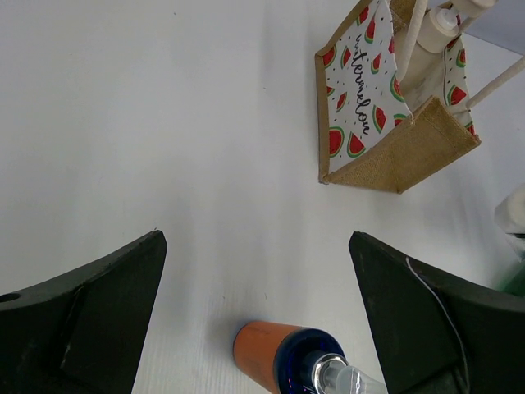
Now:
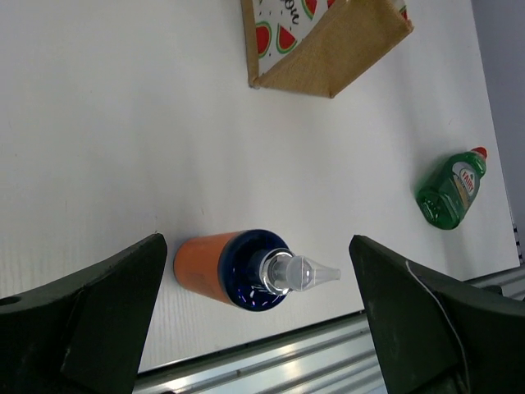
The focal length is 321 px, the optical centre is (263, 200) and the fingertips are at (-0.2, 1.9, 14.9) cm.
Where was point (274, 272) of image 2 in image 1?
[325, 378]
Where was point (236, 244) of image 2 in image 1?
[293, 340]
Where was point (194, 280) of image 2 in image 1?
[251, 367]
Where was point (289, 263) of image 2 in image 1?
[340, 372]
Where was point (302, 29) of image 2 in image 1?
[371, 139]
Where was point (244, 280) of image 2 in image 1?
[297, 378]
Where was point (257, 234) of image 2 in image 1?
[314, 334]
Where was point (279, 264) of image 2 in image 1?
[331, 370]
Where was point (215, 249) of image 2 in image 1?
[273, 341]
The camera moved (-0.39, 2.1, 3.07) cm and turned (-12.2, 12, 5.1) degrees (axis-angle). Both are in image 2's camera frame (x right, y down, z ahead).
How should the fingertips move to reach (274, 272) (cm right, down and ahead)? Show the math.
In image 1: (325, 378)
Lens distortion: small
With the camera's turn undone = (325, 378) rotated by (12.2, -12, -5.1) degrees = (266, 292)
Parallax in y = 292 - 272 = 20 px
Pixels from centre = 292 - 200 = 92 px
Depth = (focal length * move down - pixels from centre * move ahead) / parallax = (321 * 2.1 - 92 * 3.07) / 20 = (674.1 - 282.44) / 20 = 391.66 / 20 = 19.6 cm
Right of the camera = (x - centre x) * depth / focal length = (274 - 263) * 19.6 / 321 = 0.7 cm
Down from the camera = (y - centre y) * depth / focal length = (272 - 200) * 19.6 / 321 = 4.4 cm
Offset = (right, down, depth) - fingertips = (0.7, 4.4, 19.6) - (-0.2, 1.9, 14.9) = (0.9, 2.5, 4.7) cm
Between the fingers? no
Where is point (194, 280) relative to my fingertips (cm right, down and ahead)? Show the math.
In image 1: (251, 367)
Lens distortion: small, but there's too little parallax to triangulate reliably
Estimated depth ~ 25.8 cm
Right of the camera = (x - centre x) * depth / focal length = (194 - 263) * 25.8 / 321 = -5.5 cm
Down from the camera = (y - centre y) * depth / focal length = (280 - 200) * 25.8 / 321 = 6.4 cm
Offset = (right, down, depth) - fingertips = (-5.5, 6.4, 25.8) - (-0.2, 1.9, 14.9) = (-5.3, 4.5, 10.9) cm
Between the fingers? no
